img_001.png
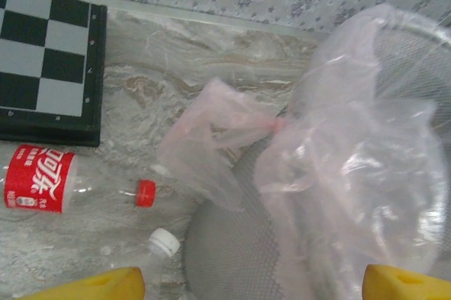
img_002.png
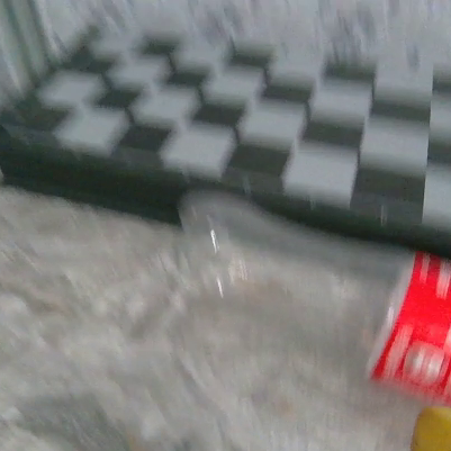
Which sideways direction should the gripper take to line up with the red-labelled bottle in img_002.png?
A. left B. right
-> B
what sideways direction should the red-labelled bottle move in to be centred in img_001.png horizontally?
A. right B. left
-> A
